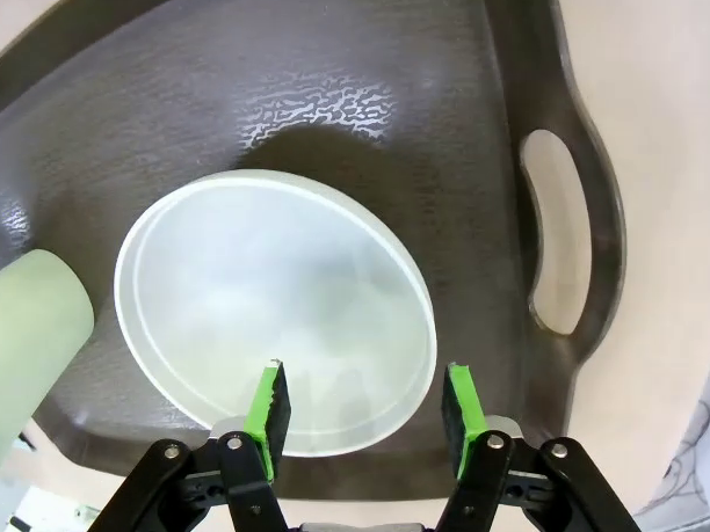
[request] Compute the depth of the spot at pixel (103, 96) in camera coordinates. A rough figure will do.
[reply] 154 mm
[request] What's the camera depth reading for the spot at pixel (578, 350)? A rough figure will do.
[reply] 153 mm
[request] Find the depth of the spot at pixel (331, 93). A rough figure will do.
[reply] 145 mm
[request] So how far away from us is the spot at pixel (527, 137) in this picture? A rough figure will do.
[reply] 137 mm
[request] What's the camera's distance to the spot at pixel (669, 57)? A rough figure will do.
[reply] 118 mm
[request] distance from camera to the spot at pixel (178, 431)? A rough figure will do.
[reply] 259 mm
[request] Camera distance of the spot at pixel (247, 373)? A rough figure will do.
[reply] 171 mm
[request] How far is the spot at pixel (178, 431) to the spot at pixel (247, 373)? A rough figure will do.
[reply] 136 mm
